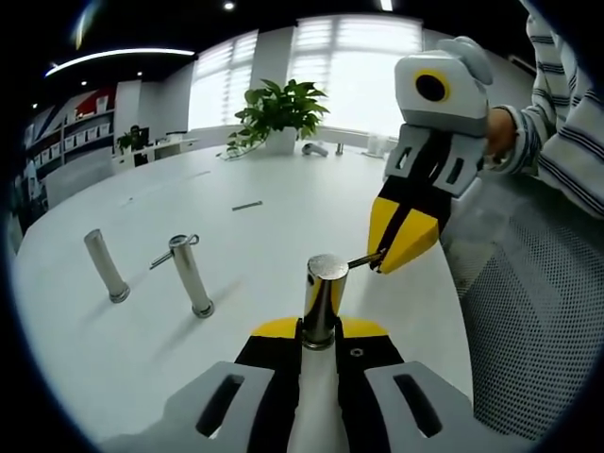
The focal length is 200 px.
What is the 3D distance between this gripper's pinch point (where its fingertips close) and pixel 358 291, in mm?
63

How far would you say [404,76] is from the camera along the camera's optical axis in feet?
0.347

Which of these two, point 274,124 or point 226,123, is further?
point 226,123

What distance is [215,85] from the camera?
2.587 m

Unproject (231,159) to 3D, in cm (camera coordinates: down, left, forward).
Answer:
(-27.1, 32.0, 68.5)

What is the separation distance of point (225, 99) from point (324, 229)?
11.954 ft

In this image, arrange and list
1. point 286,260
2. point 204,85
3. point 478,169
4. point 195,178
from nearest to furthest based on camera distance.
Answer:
point 478,169
point 286,260
point 195,178
point 204,85

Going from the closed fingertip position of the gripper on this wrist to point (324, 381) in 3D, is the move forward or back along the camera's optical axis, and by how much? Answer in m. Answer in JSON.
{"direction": "back", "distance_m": 0.021}

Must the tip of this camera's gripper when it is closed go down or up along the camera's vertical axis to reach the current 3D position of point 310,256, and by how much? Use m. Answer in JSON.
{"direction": "up", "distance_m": 0.032}

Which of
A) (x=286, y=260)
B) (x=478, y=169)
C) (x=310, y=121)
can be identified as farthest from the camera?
(x=310, y=121)

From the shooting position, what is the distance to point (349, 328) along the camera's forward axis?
0.088m

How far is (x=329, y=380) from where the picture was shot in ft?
0.313

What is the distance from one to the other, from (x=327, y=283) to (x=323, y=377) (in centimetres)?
6.5

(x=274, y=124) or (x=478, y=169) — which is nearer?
(x=478, y=169)

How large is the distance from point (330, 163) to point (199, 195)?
0.526 meters

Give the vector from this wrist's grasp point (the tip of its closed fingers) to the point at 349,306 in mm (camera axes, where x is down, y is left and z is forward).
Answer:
(3, -24, 37)

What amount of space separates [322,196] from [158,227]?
0.291m

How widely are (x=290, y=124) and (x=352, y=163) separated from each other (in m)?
0.315

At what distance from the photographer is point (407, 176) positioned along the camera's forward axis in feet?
0.437

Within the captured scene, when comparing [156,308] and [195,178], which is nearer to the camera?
[156,308]

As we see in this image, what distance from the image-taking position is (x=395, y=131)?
6.610 ft

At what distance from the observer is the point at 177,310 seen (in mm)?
122

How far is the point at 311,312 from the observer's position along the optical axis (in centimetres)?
10.3

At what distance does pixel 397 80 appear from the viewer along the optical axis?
0.114 metres

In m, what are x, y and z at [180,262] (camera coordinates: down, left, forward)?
(0.019, 0.081, 0.100)

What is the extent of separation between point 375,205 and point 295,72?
2885 mm

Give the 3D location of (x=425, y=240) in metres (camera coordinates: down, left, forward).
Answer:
(0.006, -0.069, 0.111)
